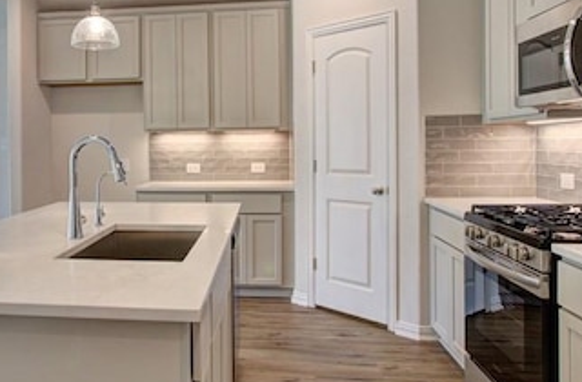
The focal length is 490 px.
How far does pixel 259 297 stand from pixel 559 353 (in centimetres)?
256

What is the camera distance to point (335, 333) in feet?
11.5

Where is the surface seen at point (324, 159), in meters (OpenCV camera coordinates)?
(0.21, -0.25, 3.82)

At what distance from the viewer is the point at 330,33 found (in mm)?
3702

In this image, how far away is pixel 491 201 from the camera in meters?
3.27

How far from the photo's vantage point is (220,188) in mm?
4071

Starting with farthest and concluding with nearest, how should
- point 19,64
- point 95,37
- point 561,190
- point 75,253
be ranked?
point 19,64
point 561,190
point 95,37
point 75,253

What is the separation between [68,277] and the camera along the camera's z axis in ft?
4.29

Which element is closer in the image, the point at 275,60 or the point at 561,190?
the point at 561,190

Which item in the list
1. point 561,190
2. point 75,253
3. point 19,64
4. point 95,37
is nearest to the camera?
point 75,253

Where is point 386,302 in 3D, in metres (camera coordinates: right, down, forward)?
(0.59, 0.73, 3.59)

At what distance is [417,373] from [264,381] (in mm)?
840

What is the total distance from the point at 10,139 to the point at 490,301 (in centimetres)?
364

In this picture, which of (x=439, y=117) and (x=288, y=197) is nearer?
(x=439, y=117)

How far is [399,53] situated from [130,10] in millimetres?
2359

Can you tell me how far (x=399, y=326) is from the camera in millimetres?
3538

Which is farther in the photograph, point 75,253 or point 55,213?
point 55,213

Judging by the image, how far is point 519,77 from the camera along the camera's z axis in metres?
2.74

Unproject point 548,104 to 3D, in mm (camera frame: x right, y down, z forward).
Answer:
(1124, -406, 2517)

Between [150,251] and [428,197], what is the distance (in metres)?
1.91

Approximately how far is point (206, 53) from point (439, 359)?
2848 millimetres

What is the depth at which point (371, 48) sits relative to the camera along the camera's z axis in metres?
3.49

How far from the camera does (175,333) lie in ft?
4.03
